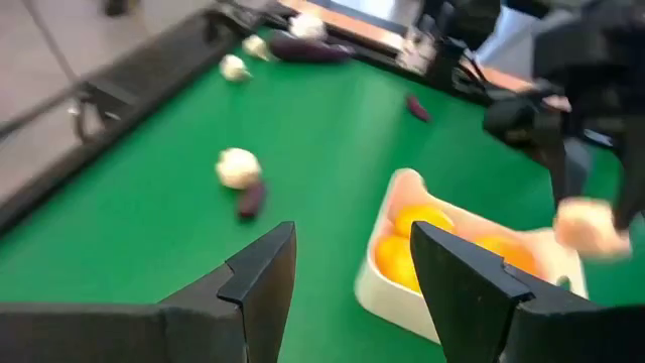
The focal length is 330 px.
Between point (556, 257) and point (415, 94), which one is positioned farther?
point (415, 94)

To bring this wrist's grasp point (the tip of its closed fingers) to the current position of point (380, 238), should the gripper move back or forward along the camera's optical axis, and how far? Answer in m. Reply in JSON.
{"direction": "forward", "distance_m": 0.219}

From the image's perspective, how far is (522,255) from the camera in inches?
13.22

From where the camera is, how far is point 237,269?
0.07m

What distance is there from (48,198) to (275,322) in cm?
37.6

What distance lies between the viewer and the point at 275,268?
7.7 cm

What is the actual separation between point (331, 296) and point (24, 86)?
204.7 centimetres

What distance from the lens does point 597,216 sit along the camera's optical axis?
0.690ft

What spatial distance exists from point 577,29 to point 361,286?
10.12 inches

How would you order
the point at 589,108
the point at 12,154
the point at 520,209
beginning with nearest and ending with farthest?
the point at 589,108, the point at 520,209, the point at 12,154

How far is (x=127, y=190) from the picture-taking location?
0.36 m

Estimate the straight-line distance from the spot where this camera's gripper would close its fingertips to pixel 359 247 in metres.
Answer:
0.27

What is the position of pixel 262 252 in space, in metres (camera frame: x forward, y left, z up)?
(0.080, 0.015, -0.017)

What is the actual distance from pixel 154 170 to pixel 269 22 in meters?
0.42

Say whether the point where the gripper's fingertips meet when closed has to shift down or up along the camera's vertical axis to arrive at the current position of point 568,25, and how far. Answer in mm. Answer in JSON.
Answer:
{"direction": "up", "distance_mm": 120}

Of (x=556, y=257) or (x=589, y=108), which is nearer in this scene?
(x=589, y=108)

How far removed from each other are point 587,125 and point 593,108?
0.046ft

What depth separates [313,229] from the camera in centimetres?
37.4

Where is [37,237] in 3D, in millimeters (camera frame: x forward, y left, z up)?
(310, 276, -51)

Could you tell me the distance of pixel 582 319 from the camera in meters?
0.04

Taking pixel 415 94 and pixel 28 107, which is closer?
pixel 415 94

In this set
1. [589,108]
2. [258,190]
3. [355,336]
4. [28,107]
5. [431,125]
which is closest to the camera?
[589,108]

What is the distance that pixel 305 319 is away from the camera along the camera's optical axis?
0.31m

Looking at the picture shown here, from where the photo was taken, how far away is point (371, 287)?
0.945 feet

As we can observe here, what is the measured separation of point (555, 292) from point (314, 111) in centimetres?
47.4

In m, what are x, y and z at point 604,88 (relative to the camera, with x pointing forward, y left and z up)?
(0.225, -0.194, 0.067)

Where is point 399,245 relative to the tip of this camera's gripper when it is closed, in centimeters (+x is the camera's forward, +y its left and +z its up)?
(20.7, -6.2, -4.0)
